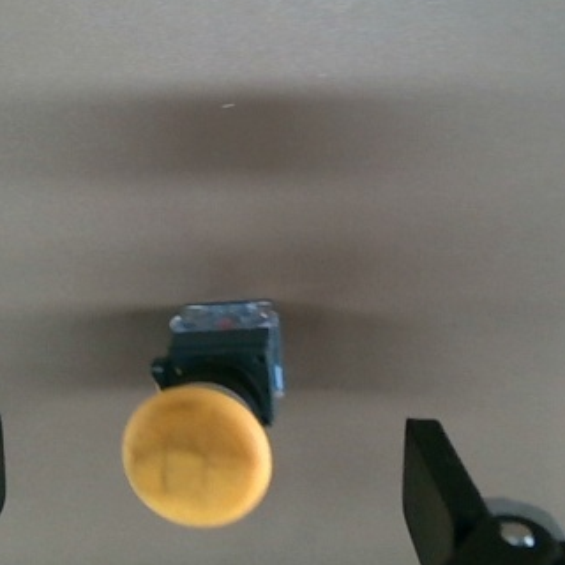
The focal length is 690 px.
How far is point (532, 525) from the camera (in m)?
0.106
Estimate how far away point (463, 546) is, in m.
0.103
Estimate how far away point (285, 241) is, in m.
0.243
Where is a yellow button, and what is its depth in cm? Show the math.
Location: (193, 445)
Endpoints: (122, 456), (271, 456)
Apparent size = 271 - 122 = 149 px
Real size ≈ 3.8 cm
Depth = focal length * real size / apparent size = 690 * 3.8 / 149 = 17.6 cm
